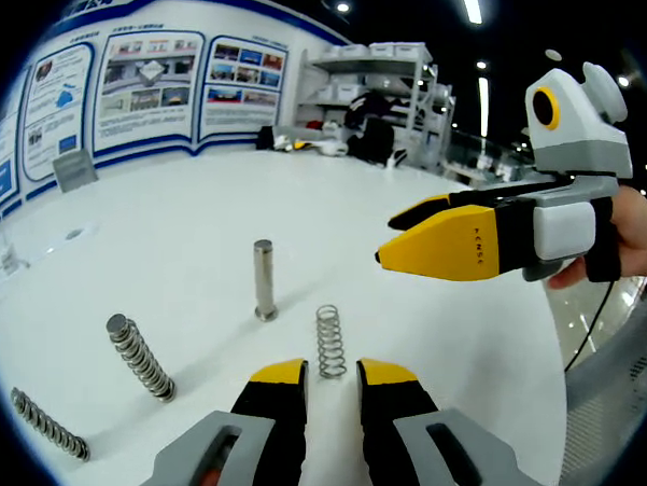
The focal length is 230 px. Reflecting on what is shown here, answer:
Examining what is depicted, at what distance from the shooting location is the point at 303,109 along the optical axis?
2.512 m

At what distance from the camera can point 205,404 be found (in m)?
0.087

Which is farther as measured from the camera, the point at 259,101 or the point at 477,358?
the point at 259,101

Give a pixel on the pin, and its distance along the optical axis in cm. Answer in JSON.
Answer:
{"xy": [263, 278], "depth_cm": 13.7}

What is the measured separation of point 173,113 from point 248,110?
80.8 centimetres

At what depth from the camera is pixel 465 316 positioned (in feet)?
0.569

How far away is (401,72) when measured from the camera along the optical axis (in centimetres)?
190.8

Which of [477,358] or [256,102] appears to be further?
[256,102]

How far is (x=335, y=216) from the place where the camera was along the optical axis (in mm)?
350

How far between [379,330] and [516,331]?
0.150m

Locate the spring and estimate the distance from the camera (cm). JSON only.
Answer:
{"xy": [329, 341], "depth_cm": 13.7}

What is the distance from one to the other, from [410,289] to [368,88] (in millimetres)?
3706

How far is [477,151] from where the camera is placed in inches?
157.63

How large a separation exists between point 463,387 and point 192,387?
0.170 metres

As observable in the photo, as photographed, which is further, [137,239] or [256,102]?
[256,102]

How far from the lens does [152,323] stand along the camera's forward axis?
0.125m

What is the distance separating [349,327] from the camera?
15.6 centimetres

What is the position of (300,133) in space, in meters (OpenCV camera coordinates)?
(-0.144, -0.691, 1.316)

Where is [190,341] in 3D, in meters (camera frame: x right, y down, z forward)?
(-0.089, 0.064, 0.123)
